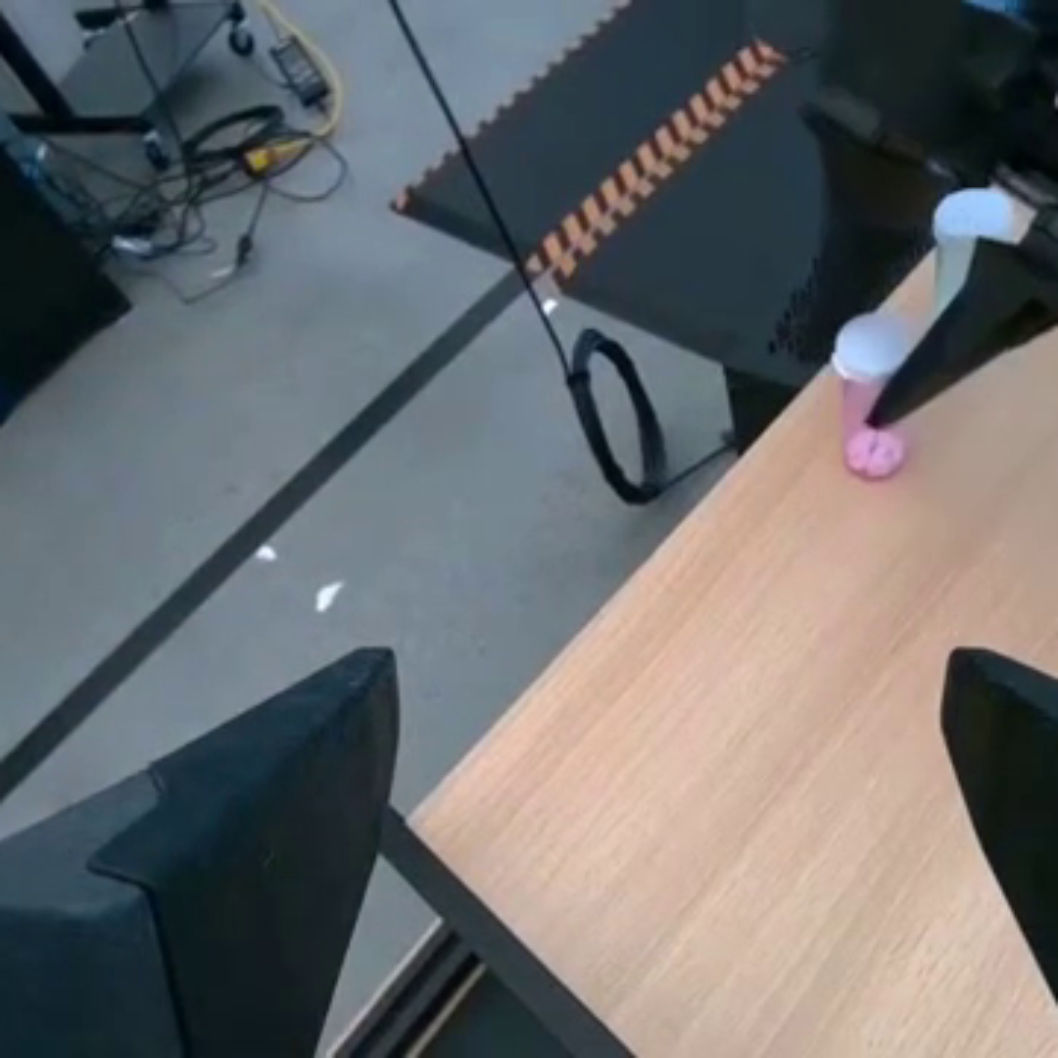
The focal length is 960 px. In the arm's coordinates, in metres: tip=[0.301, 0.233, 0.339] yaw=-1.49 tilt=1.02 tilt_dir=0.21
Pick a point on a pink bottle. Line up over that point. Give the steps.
Pink bottle: at (874, 336)
Going straight down, the gripper lands at: (776, 1027)
Offset right in the picture ≈ 0.057 m
Offset up in the picture ≈ 0.188 m
Picture right, in the arm's axes = (cos(yaw), sin(yaw)) = (cos(-1.49), sin(-1.49)) = (0.081, -0.997)
Picture up, in the arm's axes = (-sin(yaw), cos(yaw)) = (0.997, 0.081)
Move = offset right × picture right + offset up × picture up = 0.057 × (0.081, -0.997) + 0.188 × (0.997, 0.081) = (0.192, -0.042) m
New position = tip + move = (0.301, 0.233) + (0.192, -0.042) = (0.493, 0.191) m
Distance to move = √(0.192² + (-0.042)²) = 0.197 m
Lined up before the move (within 0.02 m)? 0.197 ≥ 0.02, so no
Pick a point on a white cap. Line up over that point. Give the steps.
White cap: at (974, 216)
Going straight down, the gripper lands at: (776, 1027)
Offset right in the picture ≈ 0.081 m
Offset up in the picture ≈ 0.176 m
Picture right, in the arm's axes = (cos(yaw), sin(yaw)) = (cos(-1.49), sin(-1.49)) = (0.081, -0.997)
Picture up, in the arm's axes = (-sin(yaw), cos(yaw)) = (0.997, 0.081)
Move = offset right × picture right + offset up × picture up = 0.081 × (0.081, -0.997) + 0.176 × (0.997, 0.081) = (0.182, -0.067) m
New position = tip + move = (0.301, 0.233) + (0.182, -0.067) = (0.483, 0.166) m
Distance to move = √(0.182² + (-0.067)²) = 0.194 m
Lined up before the move (within 0.02 m)? 0.194 ≥ 0.02, so no
